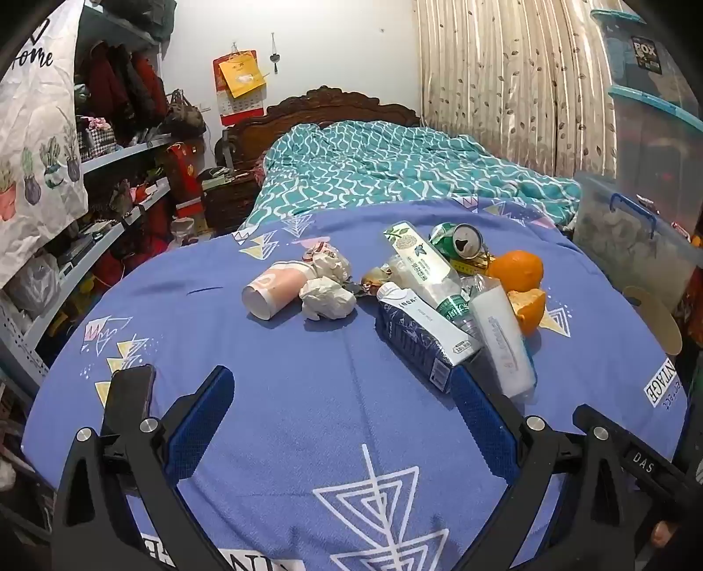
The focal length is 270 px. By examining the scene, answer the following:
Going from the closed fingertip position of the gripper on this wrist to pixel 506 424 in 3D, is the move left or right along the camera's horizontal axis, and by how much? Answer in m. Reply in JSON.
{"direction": "right", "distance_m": 0.050}

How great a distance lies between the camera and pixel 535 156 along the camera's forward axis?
1134mm

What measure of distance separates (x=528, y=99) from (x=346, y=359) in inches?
68.54

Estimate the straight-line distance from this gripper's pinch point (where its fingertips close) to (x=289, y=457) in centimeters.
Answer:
13.5

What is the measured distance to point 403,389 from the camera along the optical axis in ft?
0.827

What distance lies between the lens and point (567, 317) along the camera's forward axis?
0.989ft

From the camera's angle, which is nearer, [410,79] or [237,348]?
[237,348]

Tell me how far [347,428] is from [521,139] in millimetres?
1804

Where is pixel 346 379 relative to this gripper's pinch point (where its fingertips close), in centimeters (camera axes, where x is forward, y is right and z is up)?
(13.7, 0.2, -5.1)

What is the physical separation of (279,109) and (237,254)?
1974mm

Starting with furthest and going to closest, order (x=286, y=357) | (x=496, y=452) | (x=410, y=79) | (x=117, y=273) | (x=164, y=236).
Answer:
(x=410, y=79), (x=164, y=236), (x=117, y=273), (x=286, y=357), (x=496, y=452)

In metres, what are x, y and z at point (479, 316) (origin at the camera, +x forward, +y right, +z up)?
(0.207, 0.113, -0.017)

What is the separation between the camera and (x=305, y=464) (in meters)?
0.196

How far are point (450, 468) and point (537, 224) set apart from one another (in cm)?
66.2

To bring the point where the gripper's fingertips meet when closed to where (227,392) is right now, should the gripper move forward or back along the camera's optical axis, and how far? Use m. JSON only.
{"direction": "back", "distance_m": 0.029}

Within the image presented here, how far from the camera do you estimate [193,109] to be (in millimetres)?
1506

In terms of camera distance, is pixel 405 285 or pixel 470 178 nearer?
pixel 405 285

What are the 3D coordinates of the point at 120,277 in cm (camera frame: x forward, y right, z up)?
(101.8, -113.5, 9.3)

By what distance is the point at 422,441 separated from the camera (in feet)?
0.673

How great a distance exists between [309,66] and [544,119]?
1.850 m

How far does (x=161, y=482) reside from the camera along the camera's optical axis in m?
0.041

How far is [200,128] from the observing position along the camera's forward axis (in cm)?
160.5

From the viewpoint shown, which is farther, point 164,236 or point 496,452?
point 164,236

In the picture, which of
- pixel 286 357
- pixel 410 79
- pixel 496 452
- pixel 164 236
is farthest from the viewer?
pixel 410 79

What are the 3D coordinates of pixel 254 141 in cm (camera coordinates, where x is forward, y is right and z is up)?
(188.6, -74.6, 127.8)

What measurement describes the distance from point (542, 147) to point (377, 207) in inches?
50.67

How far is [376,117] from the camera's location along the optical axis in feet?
6.573
